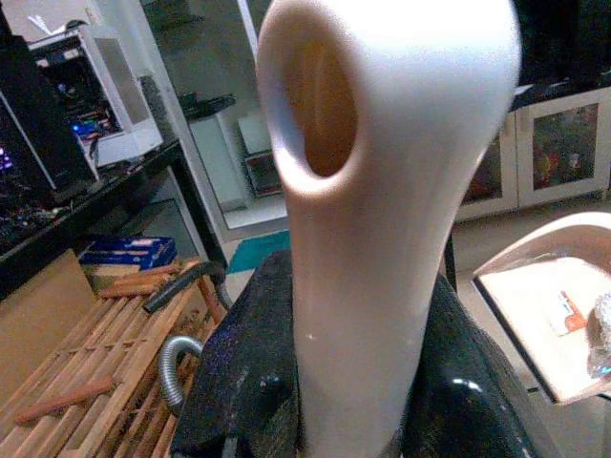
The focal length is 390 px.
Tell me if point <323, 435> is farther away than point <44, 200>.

no

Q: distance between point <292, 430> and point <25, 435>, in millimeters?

871

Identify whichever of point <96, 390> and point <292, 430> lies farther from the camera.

point <96, 390>

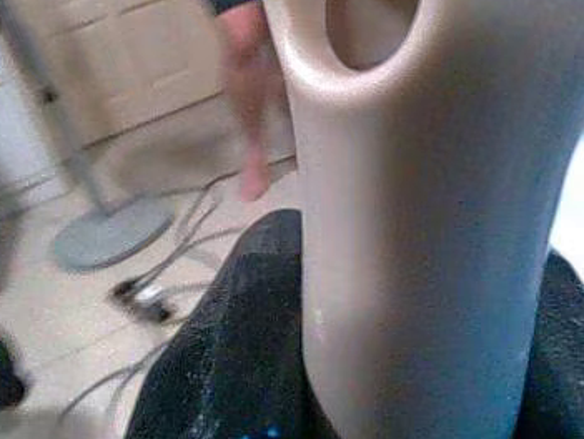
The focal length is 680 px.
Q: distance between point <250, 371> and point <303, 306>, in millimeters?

7

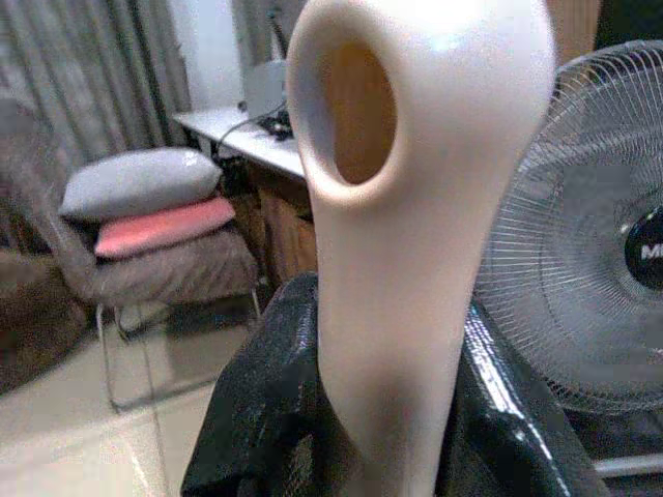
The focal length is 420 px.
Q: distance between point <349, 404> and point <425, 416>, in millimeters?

11

